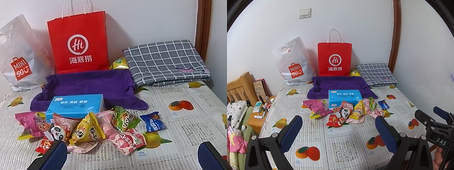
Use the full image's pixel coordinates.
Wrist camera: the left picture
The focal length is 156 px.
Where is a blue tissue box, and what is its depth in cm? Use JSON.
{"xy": [76, 106], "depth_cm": 38.7}
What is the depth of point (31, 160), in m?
0.30
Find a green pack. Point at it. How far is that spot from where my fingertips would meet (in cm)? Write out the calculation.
Where the fingertips would meet: pixel (133, 140), depth ≈ 12.9 cm
Green pack: pixel (124, 119), depth ≈ 39.3 cm
Ahead = object depth - fingertip depth = 39.3 - 12.9 = 26.4 cm
Right of the fingertips ≈ -2.1 cm
Down from the fingertips ≈ 1.8 cm
Straight-line distance = sqrt(ahead^2 + right^2 + down^2) = sqrt(26.4^2 + (-2.1)^2 + 1.8^2) = 26.5 cm
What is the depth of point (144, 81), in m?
0.55
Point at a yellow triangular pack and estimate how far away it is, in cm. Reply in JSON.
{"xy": [88, 131], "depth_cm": 32.9}
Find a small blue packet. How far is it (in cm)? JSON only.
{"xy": [153, 124], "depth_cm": 38.9}
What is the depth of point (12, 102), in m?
0.51
